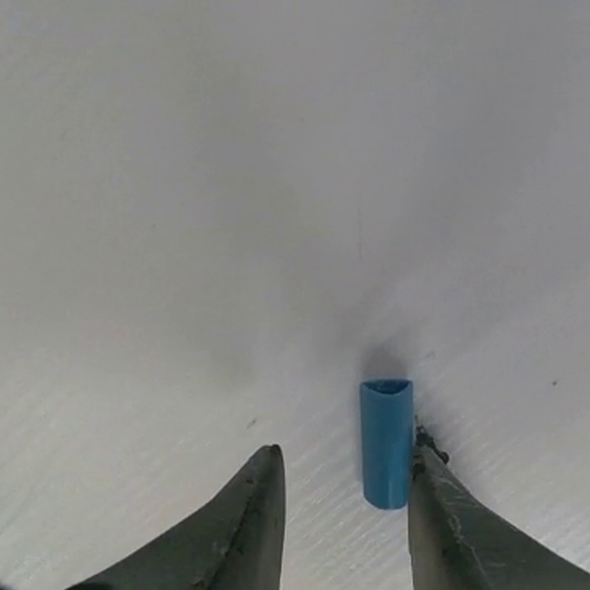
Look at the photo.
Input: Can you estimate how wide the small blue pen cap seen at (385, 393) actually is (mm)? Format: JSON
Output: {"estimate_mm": 12}
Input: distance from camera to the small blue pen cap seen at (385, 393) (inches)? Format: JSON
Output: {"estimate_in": 6.3}
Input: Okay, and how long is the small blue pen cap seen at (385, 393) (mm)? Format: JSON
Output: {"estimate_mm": 32}
